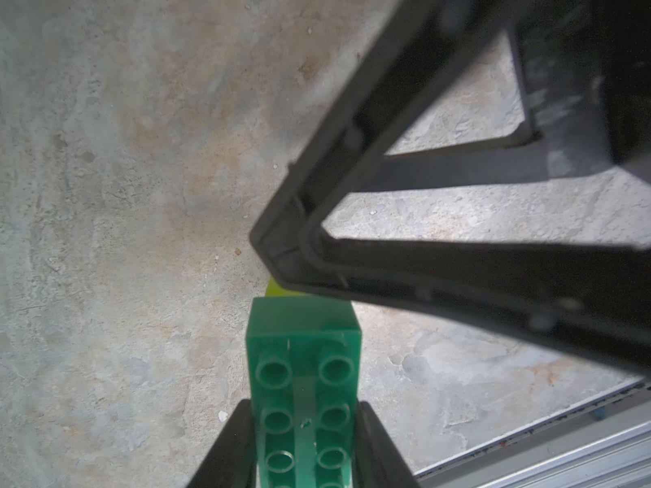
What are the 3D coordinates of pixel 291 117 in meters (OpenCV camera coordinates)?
(-0.015, -0.051, 0.121)

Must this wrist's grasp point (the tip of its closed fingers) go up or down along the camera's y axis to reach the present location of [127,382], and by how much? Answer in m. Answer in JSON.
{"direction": "down", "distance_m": 0.028}

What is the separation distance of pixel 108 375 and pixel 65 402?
0.04 m

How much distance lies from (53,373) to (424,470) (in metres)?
0.27

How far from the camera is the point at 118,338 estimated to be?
150mm

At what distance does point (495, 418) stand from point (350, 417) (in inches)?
6.94

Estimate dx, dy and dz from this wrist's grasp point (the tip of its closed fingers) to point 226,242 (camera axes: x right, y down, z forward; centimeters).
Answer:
(-4.5, -5.5, 4.4)

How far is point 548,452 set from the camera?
0.21m

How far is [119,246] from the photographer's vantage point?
0.13m

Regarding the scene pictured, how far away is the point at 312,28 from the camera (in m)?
0.11

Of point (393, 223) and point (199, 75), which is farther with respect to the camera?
point (393, 223)

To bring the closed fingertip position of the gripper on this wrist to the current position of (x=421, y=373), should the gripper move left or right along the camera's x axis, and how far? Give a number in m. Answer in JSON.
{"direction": "right", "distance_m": 0.067}

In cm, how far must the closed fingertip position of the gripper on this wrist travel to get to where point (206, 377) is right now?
10.4

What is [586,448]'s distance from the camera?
0.21 m

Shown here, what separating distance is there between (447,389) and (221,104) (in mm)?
205

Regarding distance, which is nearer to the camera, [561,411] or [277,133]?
[277,133]

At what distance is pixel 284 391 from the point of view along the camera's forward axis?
7.5 centimetres

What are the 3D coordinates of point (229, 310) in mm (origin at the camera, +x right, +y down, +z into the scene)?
(-55, 36, 151)

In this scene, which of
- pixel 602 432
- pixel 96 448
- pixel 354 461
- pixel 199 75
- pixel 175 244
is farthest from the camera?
pixel 602 432

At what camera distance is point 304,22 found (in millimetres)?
111

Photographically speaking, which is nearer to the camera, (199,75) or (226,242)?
(199,75)

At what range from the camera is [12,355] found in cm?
14.8

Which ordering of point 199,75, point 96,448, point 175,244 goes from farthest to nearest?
1. point 96,448
2. point 175,244
3. point 199,75

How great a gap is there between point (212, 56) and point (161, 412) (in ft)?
0.65

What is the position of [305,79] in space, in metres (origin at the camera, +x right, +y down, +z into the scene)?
(-0.009, -0.064, 0.117)

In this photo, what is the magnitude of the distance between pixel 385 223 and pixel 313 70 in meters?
0.07

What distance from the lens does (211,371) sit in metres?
0.16
